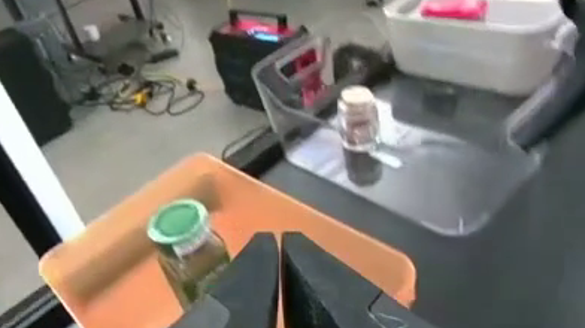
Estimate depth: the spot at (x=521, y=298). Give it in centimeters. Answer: ~36.9 centimeters.
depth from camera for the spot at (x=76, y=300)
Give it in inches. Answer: ~16.5 inches.
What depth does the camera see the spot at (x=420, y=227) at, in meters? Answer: ~0.441 meters.
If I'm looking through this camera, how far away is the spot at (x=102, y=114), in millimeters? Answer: ~2667 millimeters.
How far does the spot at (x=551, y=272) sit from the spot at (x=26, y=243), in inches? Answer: ~76.9 inches.
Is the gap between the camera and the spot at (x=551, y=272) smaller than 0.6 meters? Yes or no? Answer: Yes.
